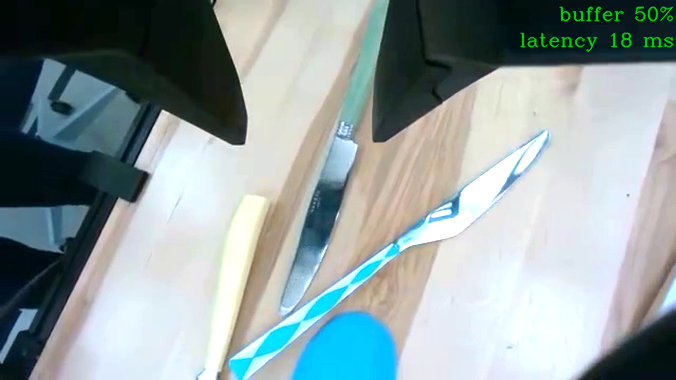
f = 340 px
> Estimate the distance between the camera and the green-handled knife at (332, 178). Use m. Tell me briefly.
The depth of the green-handled knife at (332, 178) is 0.227 m.
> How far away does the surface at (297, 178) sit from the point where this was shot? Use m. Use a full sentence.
Measured from the camera, the surface at (297, 178) is 0.234 m away.
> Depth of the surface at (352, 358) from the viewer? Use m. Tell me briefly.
The depth of the surface at (352, 358) is 0.196 m.
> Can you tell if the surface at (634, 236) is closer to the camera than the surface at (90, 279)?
Yes.
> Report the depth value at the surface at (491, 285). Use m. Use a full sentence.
The estimated depth of the surface at (491, 285) from the camera is 0.189 m.
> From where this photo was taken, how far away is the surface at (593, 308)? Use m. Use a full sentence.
The camera sees the surface at (593, 308) at a depth of 0.174 m.
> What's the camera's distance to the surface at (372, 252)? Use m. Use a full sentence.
The surface at (372, 252) has a depth from the camera of 0.210 m.
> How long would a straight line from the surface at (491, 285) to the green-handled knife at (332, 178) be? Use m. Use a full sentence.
The segment joining the surface at (491, 285) and the green-handled knife at (332, 178) has a length of 0.114 m.
